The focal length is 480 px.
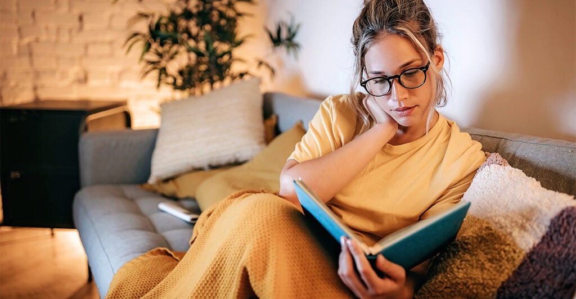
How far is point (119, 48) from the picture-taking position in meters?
3.29

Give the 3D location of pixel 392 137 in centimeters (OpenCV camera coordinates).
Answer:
(28, -3, 127)

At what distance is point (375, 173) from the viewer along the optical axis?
1205mm

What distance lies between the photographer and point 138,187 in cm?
226

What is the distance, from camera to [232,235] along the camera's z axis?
36.9 inches

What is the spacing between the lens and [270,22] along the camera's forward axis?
320cm

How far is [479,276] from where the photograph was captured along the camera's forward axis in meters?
0.84

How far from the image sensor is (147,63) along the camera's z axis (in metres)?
2.90

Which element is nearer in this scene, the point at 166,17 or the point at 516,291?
the point at 516,291

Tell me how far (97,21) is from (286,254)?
2.88 metres

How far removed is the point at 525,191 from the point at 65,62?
122 inches

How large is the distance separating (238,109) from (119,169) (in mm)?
647

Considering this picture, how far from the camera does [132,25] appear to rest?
328 cm

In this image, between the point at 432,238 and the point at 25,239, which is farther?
the point at 25,239

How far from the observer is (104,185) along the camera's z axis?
7.38ft

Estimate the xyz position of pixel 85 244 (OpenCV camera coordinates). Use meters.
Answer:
(-0.75, 0.35, 1.77)

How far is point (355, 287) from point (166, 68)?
8.44ft

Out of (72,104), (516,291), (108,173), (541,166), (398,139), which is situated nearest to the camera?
(516,291)

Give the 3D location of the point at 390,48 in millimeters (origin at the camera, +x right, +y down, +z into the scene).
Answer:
(235, -234, 1102)

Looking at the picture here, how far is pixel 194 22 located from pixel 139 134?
128 cm

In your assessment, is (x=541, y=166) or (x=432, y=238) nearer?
(x=432, y=238)

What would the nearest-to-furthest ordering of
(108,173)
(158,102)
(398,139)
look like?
(398,139)
(108,173)
(158,102)

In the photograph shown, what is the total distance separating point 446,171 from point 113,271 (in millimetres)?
980
